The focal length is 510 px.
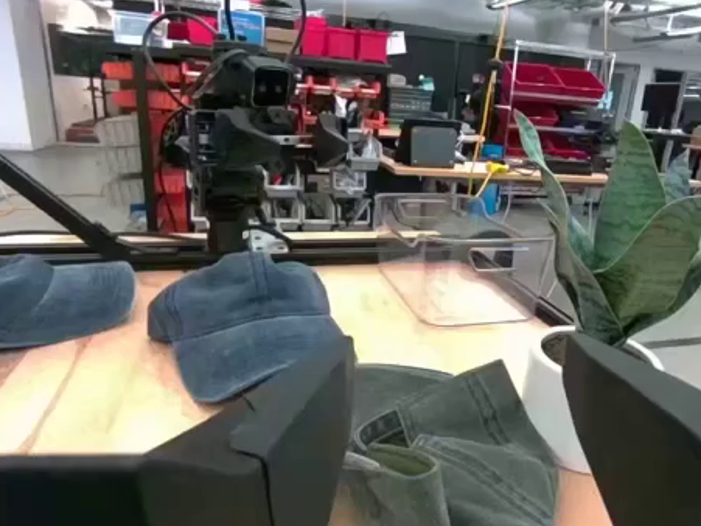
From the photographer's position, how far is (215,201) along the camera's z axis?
0.701 metres

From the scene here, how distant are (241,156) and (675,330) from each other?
2805mm

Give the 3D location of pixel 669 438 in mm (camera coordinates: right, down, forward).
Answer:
(43, 24, 64)

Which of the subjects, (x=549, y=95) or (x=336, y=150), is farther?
(x=549, y=95)

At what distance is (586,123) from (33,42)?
544.6 centimetres

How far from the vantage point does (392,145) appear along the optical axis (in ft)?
8.628

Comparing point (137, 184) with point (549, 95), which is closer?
point (137, 184)

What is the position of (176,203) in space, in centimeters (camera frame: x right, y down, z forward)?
(-87.3, -30.3, 267.3)

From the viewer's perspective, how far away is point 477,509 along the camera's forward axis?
27.2cm

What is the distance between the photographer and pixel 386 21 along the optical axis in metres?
5.006

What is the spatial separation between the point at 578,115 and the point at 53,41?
5207mm

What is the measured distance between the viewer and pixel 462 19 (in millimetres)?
5167

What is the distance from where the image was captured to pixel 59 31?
510.2 cm

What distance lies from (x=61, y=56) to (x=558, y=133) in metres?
4.898

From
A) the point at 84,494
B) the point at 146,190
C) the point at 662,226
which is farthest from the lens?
the point at 146,190

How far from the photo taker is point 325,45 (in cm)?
219.4

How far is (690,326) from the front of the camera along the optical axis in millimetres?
2620

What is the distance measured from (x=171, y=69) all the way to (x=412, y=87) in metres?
2.921

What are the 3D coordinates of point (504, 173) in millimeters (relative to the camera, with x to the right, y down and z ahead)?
(754, -437, 2400)

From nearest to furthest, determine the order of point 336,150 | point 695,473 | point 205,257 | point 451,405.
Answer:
point 695,473 < point 451,405 < point 336,150 < point 205,257

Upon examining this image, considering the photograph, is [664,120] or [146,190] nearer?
[146,190]

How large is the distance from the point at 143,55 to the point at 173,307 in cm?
232.9

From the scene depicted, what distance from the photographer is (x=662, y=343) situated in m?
2.407
